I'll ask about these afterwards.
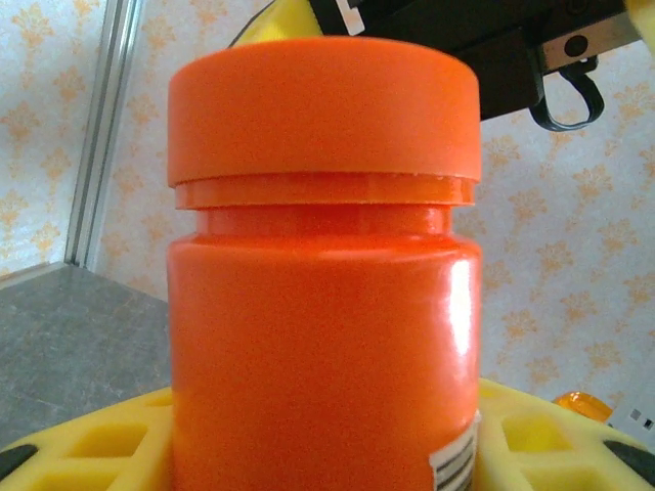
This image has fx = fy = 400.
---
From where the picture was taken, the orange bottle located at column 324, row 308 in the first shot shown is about 5 cm away.
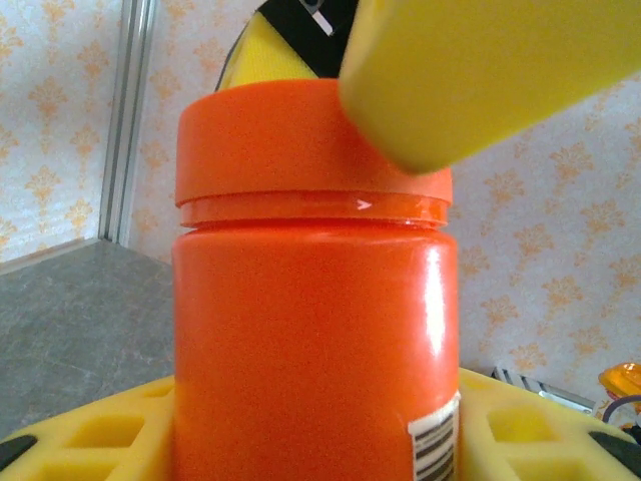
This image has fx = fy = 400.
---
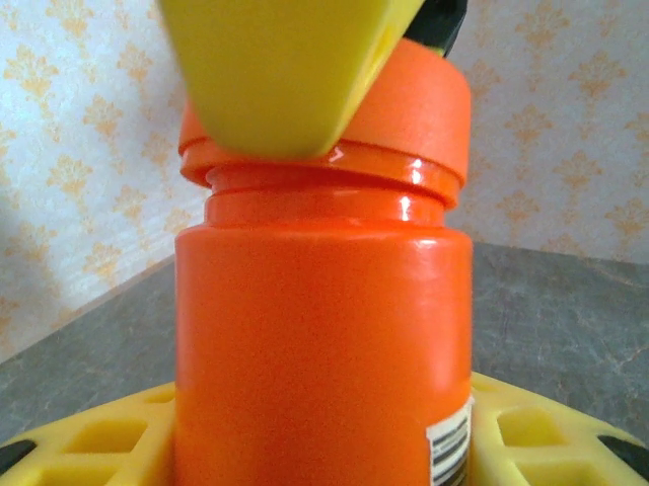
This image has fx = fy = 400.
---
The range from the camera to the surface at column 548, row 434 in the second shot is 6 cm.
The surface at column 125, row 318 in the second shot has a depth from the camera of 50 cm.
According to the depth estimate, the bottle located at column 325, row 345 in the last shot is 5 cm from the camera.
